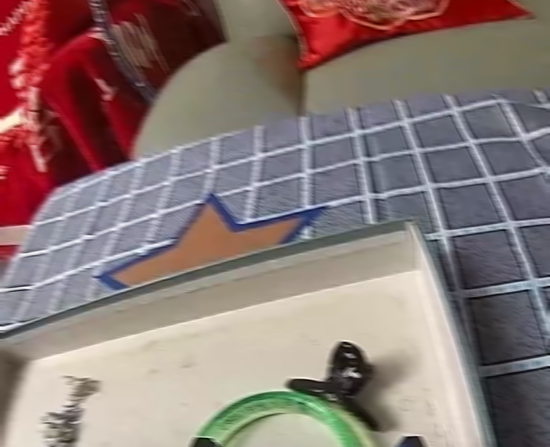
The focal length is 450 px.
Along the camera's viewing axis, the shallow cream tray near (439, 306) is 0.178 metres out.
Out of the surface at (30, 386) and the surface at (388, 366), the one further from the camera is the surface at (30, 386).
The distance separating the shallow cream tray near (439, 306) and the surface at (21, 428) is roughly 0.254 metres.
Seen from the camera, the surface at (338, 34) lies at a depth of 0.730 metres.
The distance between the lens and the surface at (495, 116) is 0.306 metres.
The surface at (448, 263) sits 0.223 metres from the camera.
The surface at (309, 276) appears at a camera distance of 0.228 metres.
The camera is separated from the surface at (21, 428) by 0.232 metres.
